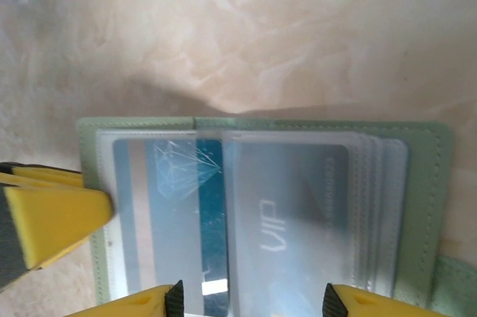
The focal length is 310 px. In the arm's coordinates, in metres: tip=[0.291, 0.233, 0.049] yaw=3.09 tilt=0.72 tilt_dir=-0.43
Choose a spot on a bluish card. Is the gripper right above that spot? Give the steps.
Bluish card: at (169, 219)
Spot straight below the gripper: (306, 261)
Offset right in the picture ≈ -0.065 m
Offset up in the picture ≈ 0.008 m
Picture right, in the arm's axes = (cos(yaw), sin(yaw)) = (cos(3.09), sin(3.09)) = (-0.999, 0.052)
Picture up, in the arm's axes = (-sin(yaw), cos(yaw)) = (-0.052, -0.999)
Move = offset right × picture right + offset up × picture up = -0.065 × (-0.999, 0.052) + 0.008 × (-0.052, -0.999) = (0.065, -0.011) m
Goal = tip + move = (0.291, 0.233) + (0.065, -0.011) = (0.356, 0.222) m
Length of the move = √(0.065² + (-0.011)²) = 0.066 m
Lined up (within 0.02 m)? 0.066 ≥ 0.02, so no
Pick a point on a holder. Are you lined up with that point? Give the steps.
Holder: at (427, 196)
Spot straight below the gripper: (306, 261)
Offset right in the picture ≈ 0.037 m
Offset up in the picture ≈ 0.031 m
Picture right, in the arm's axes = (cos(yaw), sin(yaw)) = (cos(3.09), sin(3.09)) = (-0.999, 0.052)
Picture up, in the arm's axes = (-sin(yaw), cos(yaw)) = (-0.052, -0.999)
Move = offset right × picture right + offset up × picture up = 0.037 × (-0.999, 0.052) + 0.031 × (-0.052, -0.999) = (-0.039, -0.029) m
Goal = tip + move = (0.291, 0.233) + (-0.039, -0.029) = (0.252, 0.204) m
Length of the move = √((-0.039)² + (-0.029)²) = 0.049 m
Lined up (within 0.02 m)? 0.049 ≥ 0.02, so no
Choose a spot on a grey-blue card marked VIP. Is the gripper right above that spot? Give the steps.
Grey-blue card marked VIP: at (290, 219)
Spot straight below the gripper: (306, 261)
Offset right in the picture ≈ -0.007 m
Offset up in the picture ≈ 0.016 m
Picture right, in the arm's axes = (cos(yaw), sin(yaw)) = (cos(3.09), sin(3.09)) = (-0.999, 0.052)
Picture up, in the arm's axes = (-sin(yaw), cos(yaw)) = (-0.052, -0.999)
Move = offset right × picture right + offset up × picture up = -0.007 × (-0.999, 0.052) + 0.016 × (-0.052, -0.999) = (0.006, -0.016) m
Goal = tip + move = (0.291, 0.233) + (0.006, -0.016) = (0.297, 0.217) m
Length of the move = √(0.006² + (-0.016)²) = 0.017 m
Lined up (within 0.02 m)? 0.017 < 0.02, so yes
